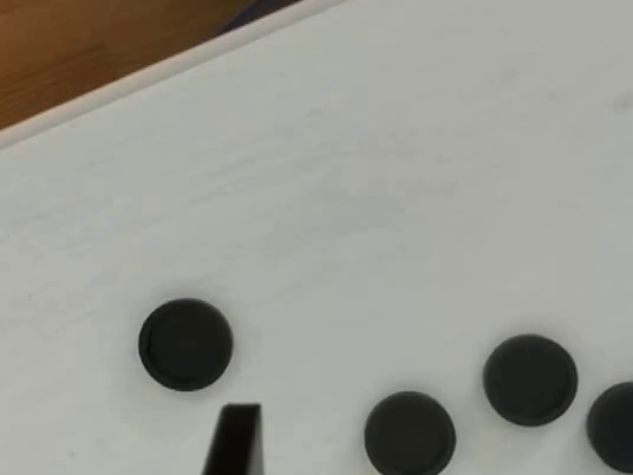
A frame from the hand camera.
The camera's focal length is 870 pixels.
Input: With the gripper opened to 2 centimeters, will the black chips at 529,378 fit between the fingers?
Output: No.
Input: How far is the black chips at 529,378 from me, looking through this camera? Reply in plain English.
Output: From the lens, the black chips at 529,378 is about 28.9 centimeters away.
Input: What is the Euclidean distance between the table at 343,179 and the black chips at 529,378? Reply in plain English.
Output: distance from the table at 343,179 to the black chips at 529,378 is roughly 9.1 centimeters
